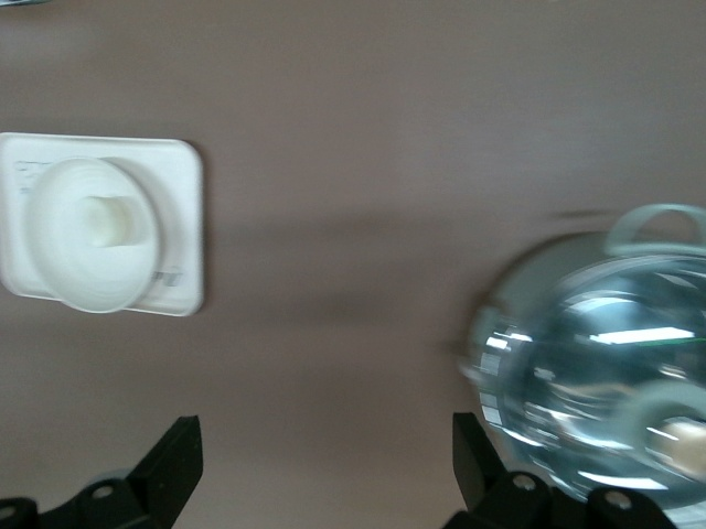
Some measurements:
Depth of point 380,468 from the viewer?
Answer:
53.7 centimetres
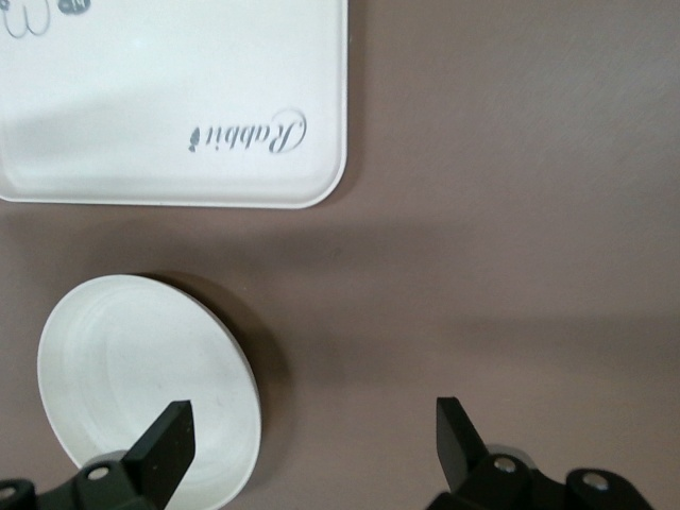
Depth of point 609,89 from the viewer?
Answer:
21.6 centimetres
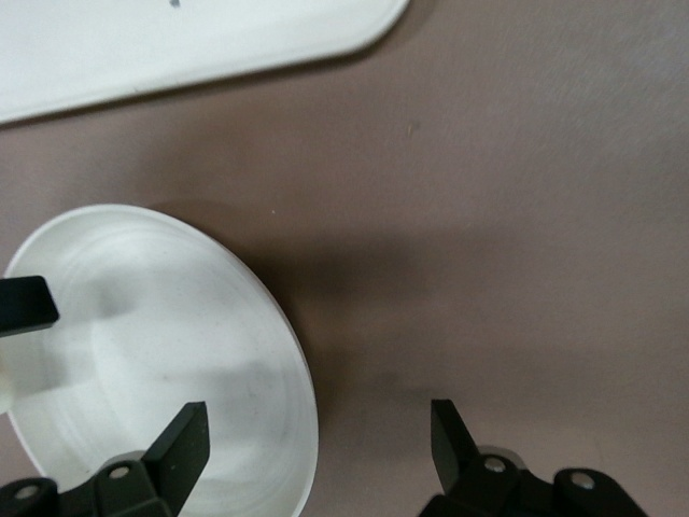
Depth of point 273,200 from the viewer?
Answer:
19.4 centimetres
